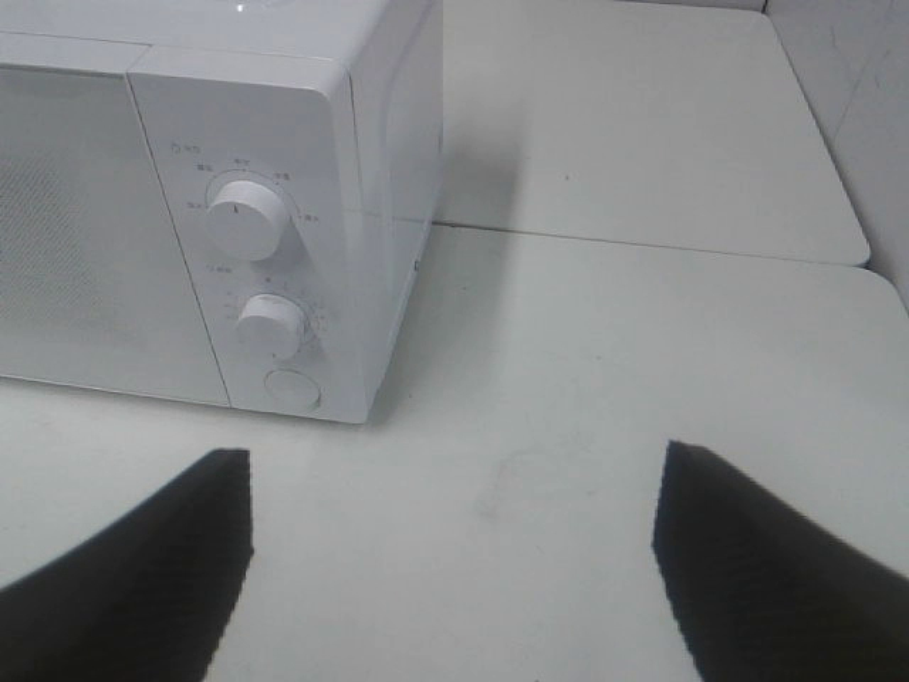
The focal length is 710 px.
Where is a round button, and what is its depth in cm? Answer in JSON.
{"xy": [247, 219], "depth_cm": 33.4}
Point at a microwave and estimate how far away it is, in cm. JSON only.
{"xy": [222, 164], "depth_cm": 33.6}
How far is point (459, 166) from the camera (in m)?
0.707
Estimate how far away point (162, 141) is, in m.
0.333
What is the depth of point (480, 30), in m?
0.936
